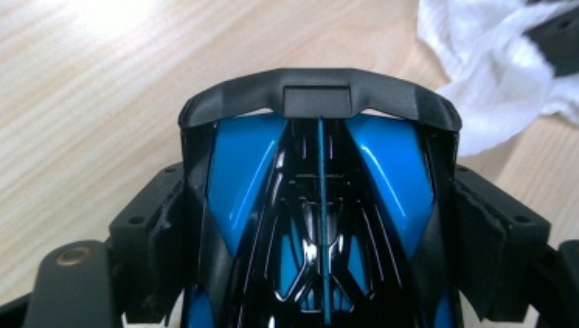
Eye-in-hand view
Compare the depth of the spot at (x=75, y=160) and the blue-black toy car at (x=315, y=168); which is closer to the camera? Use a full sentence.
For the spot at (x=75, y=160) versus the blue-black toy car at (x=315, y=168), closer to the camera is the blue-black toy car at (x=315, y=168).

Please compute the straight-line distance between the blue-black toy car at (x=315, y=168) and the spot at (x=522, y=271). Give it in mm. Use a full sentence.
The spot at (x=522, y=271) lies at a distance from the blue-black toy car at (x=315, y=168) of about 44 mm.

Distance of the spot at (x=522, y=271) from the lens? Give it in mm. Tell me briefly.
The depth of the spot at (x=522, y=271) is 63 mm.

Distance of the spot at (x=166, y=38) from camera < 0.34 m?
Yes.

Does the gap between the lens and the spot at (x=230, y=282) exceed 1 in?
Yes.

